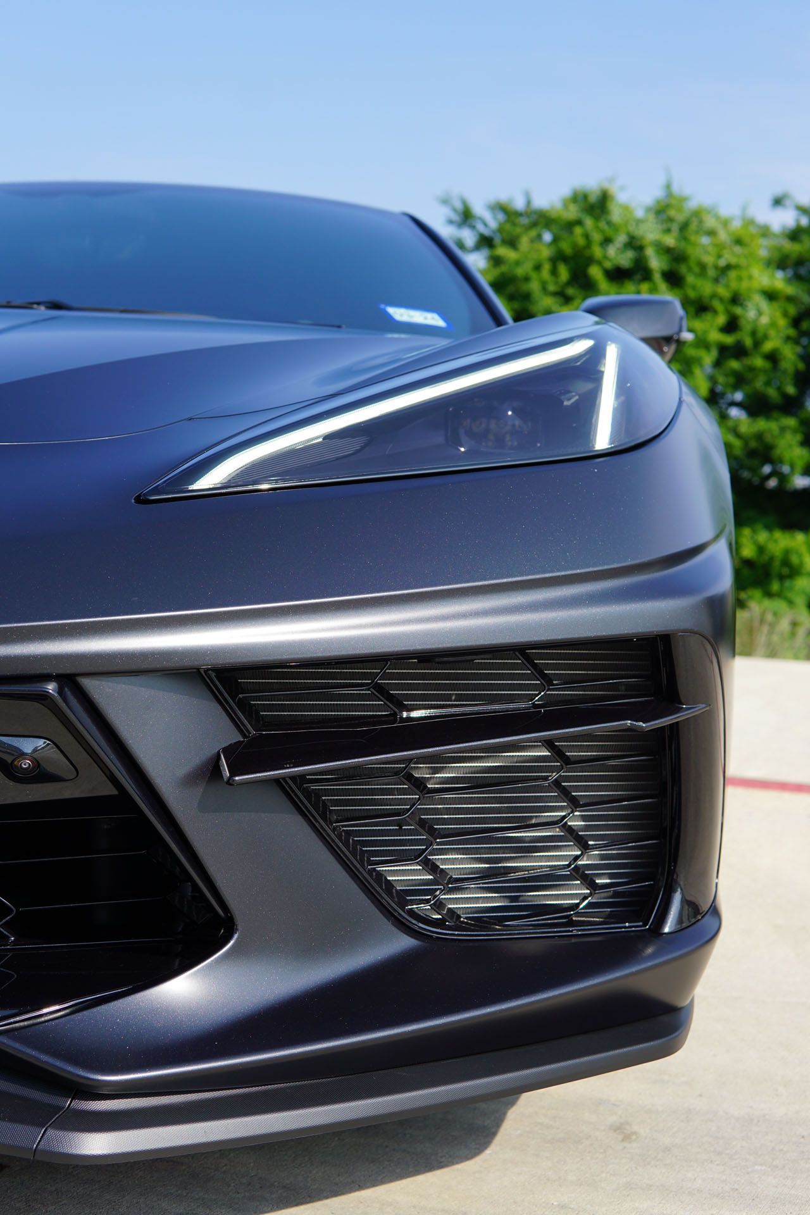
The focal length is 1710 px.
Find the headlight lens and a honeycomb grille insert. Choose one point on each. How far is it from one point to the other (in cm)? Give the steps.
Headlight lens: pixel (454, 419), depth ≈ 181.8 cm
Honeycomb grille insert: pixel (486, 793), depth ≈ 169.9 cm
Offset across the image ≈ 38.6 cm
Depth offset = 181.8 - 169.9 = 11.9 cm
Straight-line distance = √(offset across the image² + depth offset²) = √(38.6² + 11.9²) = 40.4 cm
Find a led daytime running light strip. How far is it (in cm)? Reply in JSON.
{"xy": [393, 407], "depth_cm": 183.5}
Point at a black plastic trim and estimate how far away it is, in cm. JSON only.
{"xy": [340, 1098], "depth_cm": 165.2}
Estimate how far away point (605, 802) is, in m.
1.73
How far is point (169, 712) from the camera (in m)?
1.56
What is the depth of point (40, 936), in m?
1.65
